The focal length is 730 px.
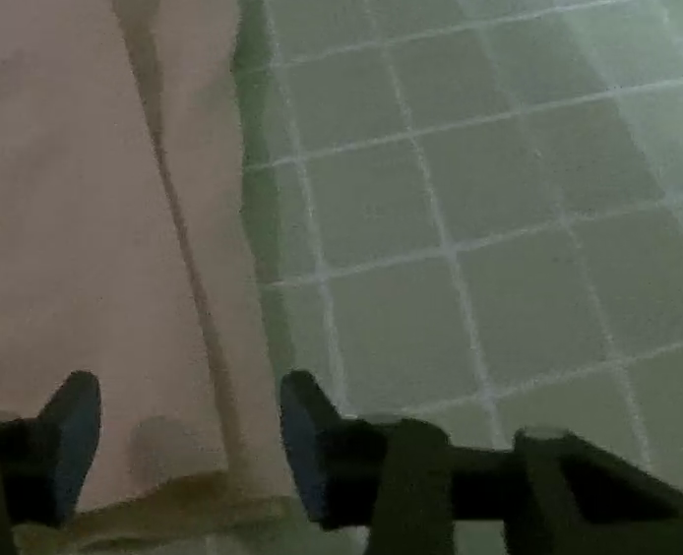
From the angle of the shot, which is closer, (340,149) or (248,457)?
(248,457)

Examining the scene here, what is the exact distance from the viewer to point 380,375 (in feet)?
0.634

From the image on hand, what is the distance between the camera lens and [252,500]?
171mm

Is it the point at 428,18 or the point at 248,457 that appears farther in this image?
the point at 428,18

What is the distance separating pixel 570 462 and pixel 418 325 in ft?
0.370

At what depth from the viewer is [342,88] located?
24.6cm

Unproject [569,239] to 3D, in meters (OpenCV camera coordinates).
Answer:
(0.067, -0.010, 0.207)

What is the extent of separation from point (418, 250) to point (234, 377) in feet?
0.210

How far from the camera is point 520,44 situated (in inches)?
9.81

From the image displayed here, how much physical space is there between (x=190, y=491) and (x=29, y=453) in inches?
3.24

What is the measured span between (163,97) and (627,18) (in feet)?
0.575

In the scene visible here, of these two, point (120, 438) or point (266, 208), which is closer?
point (120, 438)

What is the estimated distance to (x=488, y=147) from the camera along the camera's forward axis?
0.227m

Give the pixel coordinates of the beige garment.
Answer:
[32, 154]

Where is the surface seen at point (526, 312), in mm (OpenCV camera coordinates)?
(51, 10, 198)

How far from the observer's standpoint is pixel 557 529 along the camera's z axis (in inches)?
2.82

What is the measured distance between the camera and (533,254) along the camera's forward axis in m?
0.207

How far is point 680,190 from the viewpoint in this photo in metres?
0.211
